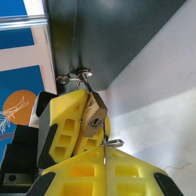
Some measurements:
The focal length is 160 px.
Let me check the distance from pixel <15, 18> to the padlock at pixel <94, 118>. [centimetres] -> 87.2
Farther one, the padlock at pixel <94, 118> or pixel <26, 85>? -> pixel <26, 85>
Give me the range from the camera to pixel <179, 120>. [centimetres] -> 13.1
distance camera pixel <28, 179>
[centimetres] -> 14.4
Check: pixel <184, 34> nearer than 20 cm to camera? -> yes
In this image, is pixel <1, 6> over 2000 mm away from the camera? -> no
